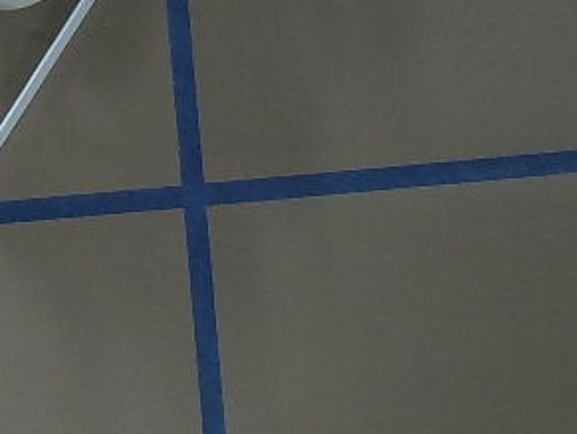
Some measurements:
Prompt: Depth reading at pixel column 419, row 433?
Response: 40.6 cm

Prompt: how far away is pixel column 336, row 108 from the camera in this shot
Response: 40.9 cm

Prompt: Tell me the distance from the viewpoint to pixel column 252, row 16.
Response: 40.9 cm

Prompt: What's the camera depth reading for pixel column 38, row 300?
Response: 39.9 cm

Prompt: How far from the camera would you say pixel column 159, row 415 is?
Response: 40.0 cm

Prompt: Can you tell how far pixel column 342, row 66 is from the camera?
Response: 41.0 cm

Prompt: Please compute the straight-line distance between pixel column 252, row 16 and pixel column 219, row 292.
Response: 12.2 cm

